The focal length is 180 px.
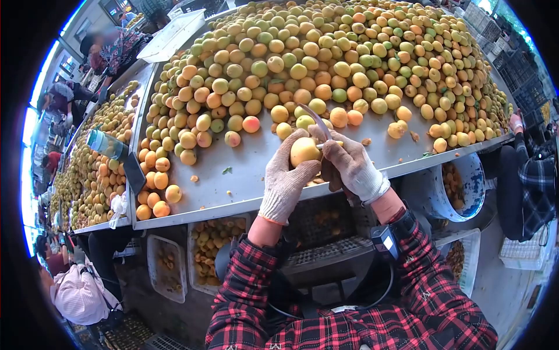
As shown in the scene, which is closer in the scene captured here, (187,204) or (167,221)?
(167,221)

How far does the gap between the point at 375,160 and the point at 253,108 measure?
36.2 cm

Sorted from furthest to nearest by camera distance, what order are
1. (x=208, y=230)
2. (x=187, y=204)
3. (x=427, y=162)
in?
(x=208, y=230) → (x=187, y=204) → (x=427, y=162)

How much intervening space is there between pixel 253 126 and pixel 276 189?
24.8 centimetres

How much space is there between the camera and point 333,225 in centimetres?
77.5

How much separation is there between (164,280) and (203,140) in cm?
105.3

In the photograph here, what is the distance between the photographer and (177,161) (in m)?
0.49

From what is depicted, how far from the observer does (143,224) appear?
393mm

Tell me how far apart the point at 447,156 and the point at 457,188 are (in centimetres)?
38.1

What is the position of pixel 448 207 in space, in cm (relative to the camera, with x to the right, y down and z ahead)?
(52.5, 9.8, 44.2)

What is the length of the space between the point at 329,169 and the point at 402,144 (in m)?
0.31

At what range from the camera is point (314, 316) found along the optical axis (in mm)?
316

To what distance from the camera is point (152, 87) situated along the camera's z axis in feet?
1.78

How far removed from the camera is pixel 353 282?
0.69 metres

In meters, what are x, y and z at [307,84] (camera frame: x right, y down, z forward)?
(0.035, -0.269, 0.462)

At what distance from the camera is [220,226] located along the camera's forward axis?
2.542 ft

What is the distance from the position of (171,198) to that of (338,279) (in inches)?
29.48

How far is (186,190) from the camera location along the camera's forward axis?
0.47 metres

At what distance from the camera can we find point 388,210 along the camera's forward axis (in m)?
0.26

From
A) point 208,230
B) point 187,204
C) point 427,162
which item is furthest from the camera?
point 208,230

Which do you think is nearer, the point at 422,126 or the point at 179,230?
the point at 422,126

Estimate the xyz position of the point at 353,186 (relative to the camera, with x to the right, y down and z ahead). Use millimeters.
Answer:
(86, 11, 260)

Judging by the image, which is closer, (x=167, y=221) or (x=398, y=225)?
(x=398, y=225)
